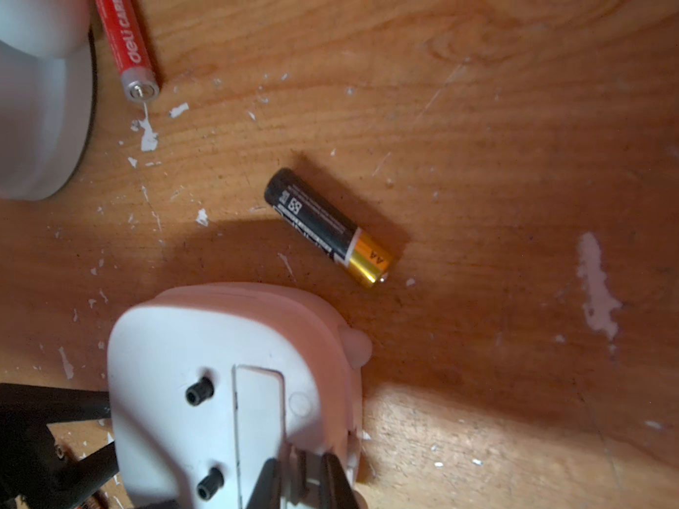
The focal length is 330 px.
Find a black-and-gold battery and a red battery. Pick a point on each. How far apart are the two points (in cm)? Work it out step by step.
Black-and-gold battery: pixel (318, 219), depth ≈ 10.8 cm
Red battery: pixel (121, 25), depth ≈ 13.1 cm
Offset in the image plane ≈ 10.8 cm
Depth offset = 13.1 - 10.8 = 2.3 cm
Distance = sqrt(offset in the image plane^2 + depth offset^2) = sqrt(10.8^2 + 2.3^2) = 11.0 cm
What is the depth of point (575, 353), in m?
0.097
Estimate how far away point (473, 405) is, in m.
0.111
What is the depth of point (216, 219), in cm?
14.1
